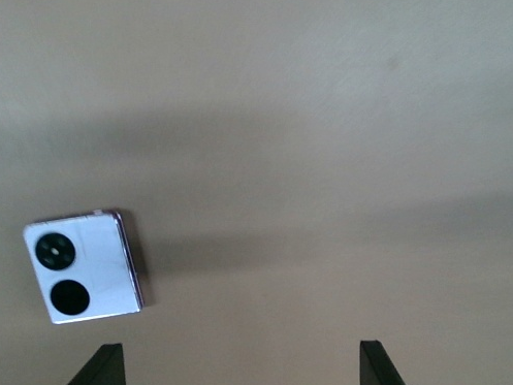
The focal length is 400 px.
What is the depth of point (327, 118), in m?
0.30
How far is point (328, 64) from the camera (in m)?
0.29
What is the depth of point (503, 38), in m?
0.28
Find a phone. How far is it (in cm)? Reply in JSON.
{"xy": [82, 258], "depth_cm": 30.5}
